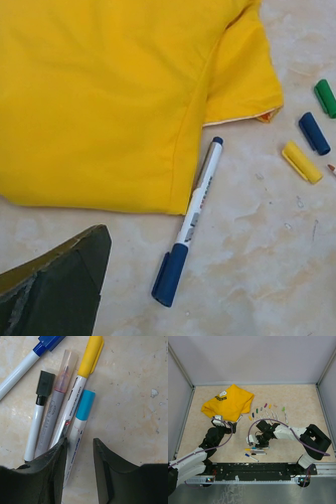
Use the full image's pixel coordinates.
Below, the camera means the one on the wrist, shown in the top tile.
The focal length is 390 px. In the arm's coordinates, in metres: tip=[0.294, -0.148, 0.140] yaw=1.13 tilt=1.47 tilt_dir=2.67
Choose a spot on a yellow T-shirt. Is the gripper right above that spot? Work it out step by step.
Yellow T-shirt: pixel (76, 76)
Where the gripper would land: (183, 324)
Gap right in the picture ~ -0.090 m
Gap up in the picture ~ 0.146 m
Picture right, in the arm's axes = (cos(yaw), sin(yaw)) = (cos(1.13), sin(1.13)) = (0.427, 0.904)
Picture up, in the arm's axes = (-sin(yaw), cos(yaw)) = (-0.904, 0.427)
Move = gap right * picture right + gap up * picture up = -0.090 * (0.427, 0.904) + 0.146 * (-0.904, 0.427) = (-0.170, -0.019) m
Target = tip + move = (0.294, -0.148) + (-0.170, -0.019) = (0.124, -0.167) m
Length of the move = sqrt((-0.170)**2 + (-0.019)**2) = 0.171 m
Lined up (within 0.02 m)? 0.171 >= 0.02, so no
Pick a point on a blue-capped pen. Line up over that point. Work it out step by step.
Blue-capped pen: pixel (189, 221)
Where the gripper would land: (183, 324)
Gap right in the picture ~ -0.001 m
Gap up in the picture ~ 0.068 m
Picture right, in the arm's axes = (cos(yaw), sin(yaw)) = (cos(1.13), sin(1.13)) = (0.427, 0.904)
Picture up, in the arm's axes = (-sin(yaw), cos(yaw)) = (-0.904, 0.427)
Move = gap right * picture right + gap up * picture up = -0.001 * (0.427, 0.904) + 0.068 * (-0.904, 0.427) = (-0.062, 0.028) m
Target = tip + move = (0.294, -0.148) + (-0.062, 0.028) = (0.232, -0.120) m
Length of the move = sqrt((-0.062)**2 + 0.028**2) = 0.068 m
Lined up before the move (within 0.02 m)? 0.068 >= 0.02, so no
